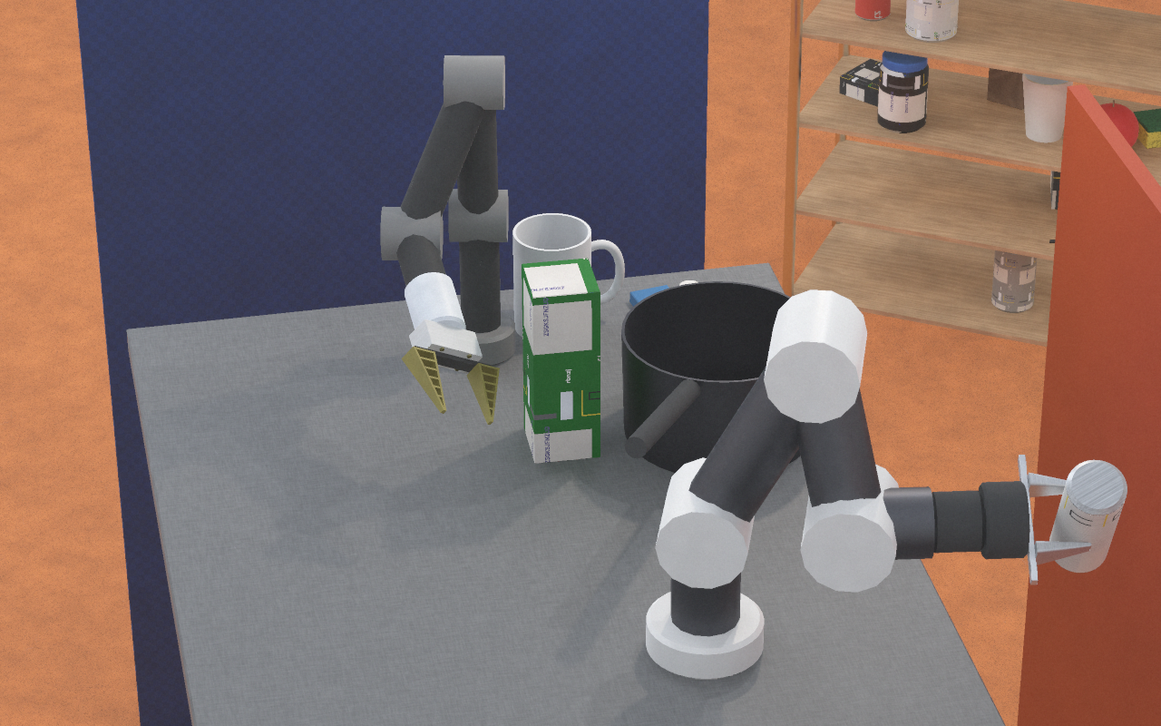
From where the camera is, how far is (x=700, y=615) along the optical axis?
10.037ft

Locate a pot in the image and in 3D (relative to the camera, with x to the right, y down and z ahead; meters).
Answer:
[694,348], at (0.118, -0.016, 3.500)

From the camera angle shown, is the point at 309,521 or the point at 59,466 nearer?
the point at 309,521

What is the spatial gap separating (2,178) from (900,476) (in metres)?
1.70

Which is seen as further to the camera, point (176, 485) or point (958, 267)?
point (958, 267)

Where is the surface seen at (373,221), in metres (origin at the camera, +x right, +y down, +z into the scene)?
(-0.247, -0.168, 4.006)

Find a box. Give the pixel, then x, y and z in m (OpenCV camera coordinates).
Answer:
(561,359), at (-0.018, -0.003, 3.327)

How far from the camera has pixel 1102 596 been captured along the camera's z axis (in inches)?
148.78

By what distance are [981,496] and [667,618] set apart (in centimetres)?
32.3

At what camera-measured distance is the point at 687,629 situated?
3.07m

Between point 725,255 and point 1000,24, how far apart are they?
0.62 m

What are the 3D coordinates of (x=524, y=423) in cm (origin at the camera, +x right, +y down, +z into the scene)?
(-5.7, 6.1, 343.3)

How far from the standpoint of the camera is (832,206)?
5.20 m

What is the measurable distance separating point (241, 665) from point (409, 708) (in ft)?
0.56

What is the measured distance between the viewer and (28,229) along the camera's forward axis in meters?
5.47

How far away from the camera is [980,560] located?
4.65 metres

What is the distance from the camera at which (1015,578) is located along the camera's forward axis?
181.47 inches

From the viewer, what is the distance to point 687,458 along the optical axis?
132.02 inches

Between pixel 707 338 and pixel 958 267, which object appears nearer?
pixel 707 338
